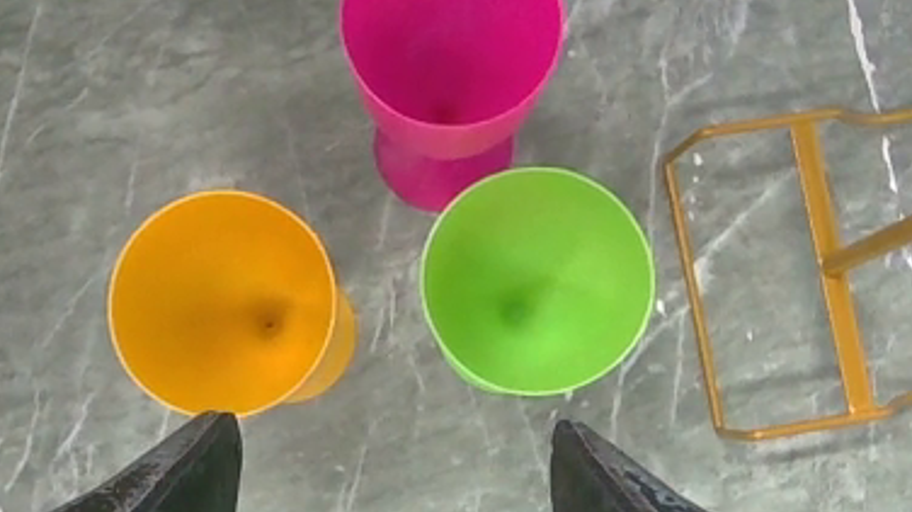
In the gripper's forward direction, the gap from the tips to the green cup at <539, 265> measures 210 millimeters.
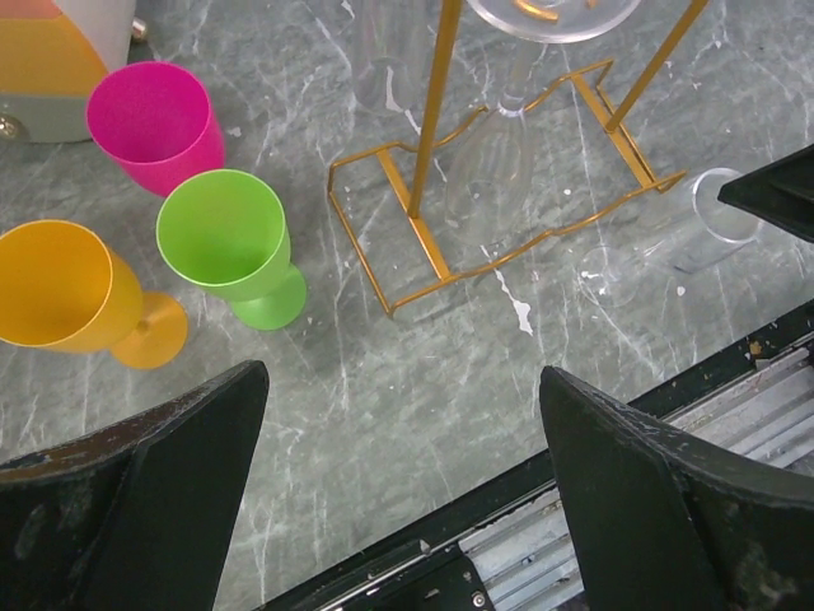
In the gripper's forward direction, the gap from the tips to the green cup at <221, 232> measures 213 millimeters.
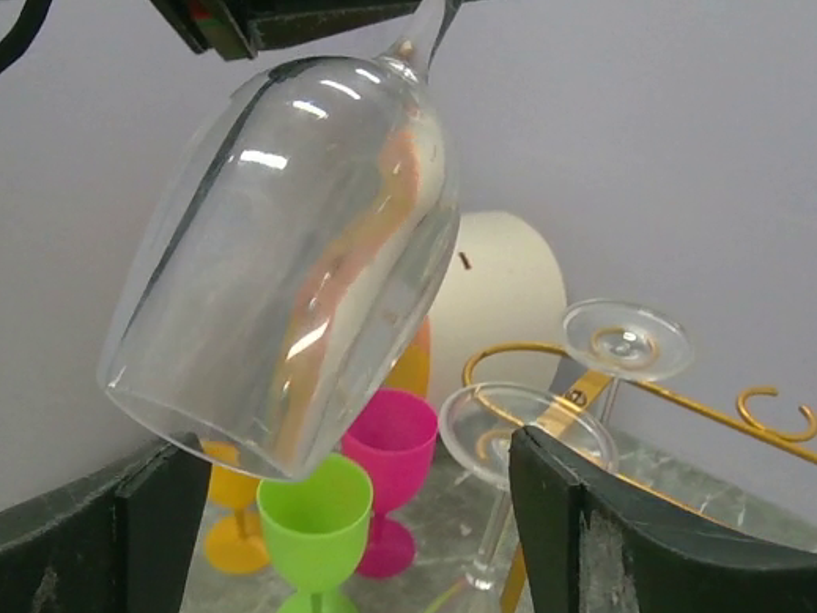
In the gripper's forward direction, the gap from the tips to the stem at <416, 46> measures 77 millimeters.
